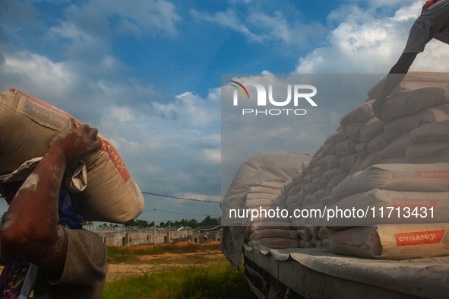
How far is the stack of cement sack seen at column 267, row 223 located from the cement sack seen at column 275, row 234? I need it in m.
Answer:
Around 0.18 m.
